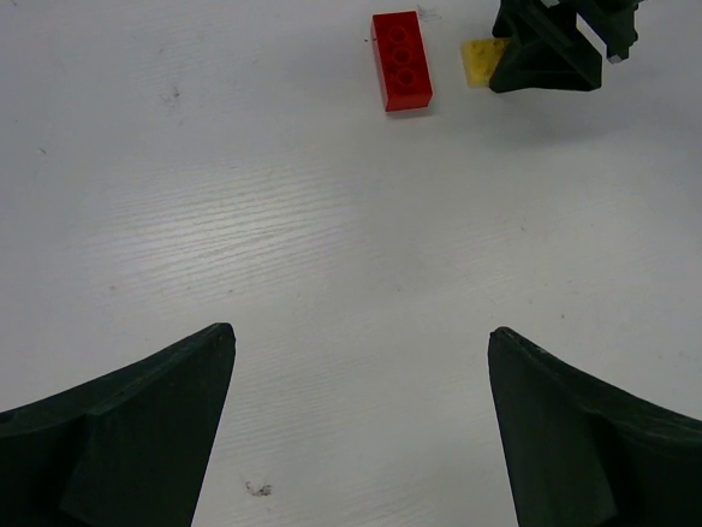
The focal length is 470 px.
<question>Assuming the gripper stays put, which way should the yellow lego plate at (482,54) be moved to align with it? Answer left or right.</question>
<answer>left</answer>
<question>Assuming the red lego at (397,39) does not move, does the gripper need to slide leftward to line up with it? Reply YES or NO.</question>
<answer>NO</answer>
